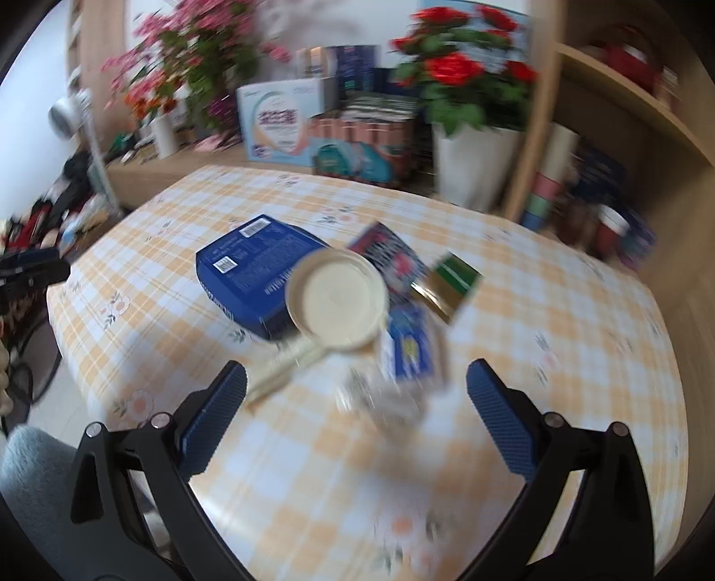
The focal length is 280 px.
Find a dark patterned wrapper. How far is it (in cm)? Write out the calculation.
Location: (386, 252)
Endpoints: (365, 229), (412, 289)
Size in the image = √((412 − 365)² + (289 − 229)²) = 76 px
Physical size ≈ 8.4 cm
Depth = focal length × physical size / size in the image = 280 × 8.4 / 76 = 30.9 cm
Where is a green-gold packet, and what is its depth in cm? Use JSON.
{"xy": [449, 286], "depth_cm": 31.0}
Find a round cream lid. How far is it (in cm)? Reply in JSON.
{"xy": [338, 299], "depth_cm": 25.8}
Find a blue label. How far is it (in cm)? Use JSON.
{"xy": [409, 352], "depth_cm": 22.0}
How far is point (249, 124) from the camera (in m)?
0.633
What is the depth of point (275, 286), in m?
0.263
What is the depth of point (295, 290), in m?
0.248
